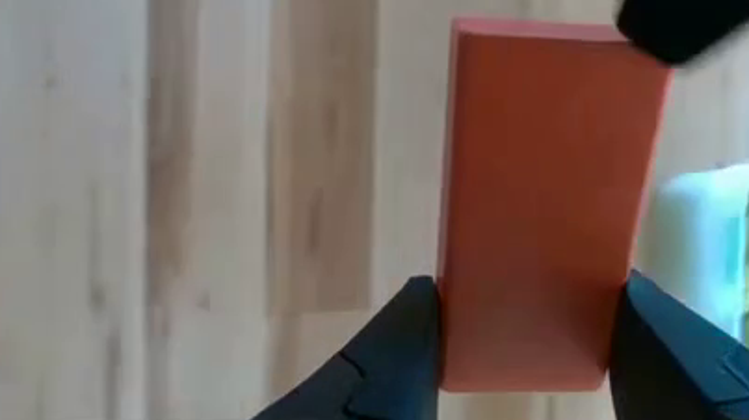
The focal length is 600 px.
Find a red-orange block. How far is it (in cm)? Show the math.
Location: (556, 90)
Opposite edges: (443, 202), (638, 216)
Size in the image = √((638 − 443)² + (216 − 202)²) = 196 px
Physical size ≈ 2.9 cm
Depth = focal length × physical size ÷ size in the image = 600 × 2.9 ÷ 196 = 8.9 cm
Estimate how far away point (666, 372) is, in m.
0.074
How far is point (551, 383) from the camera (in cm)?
10.0
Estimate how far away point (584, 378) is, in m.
0.100
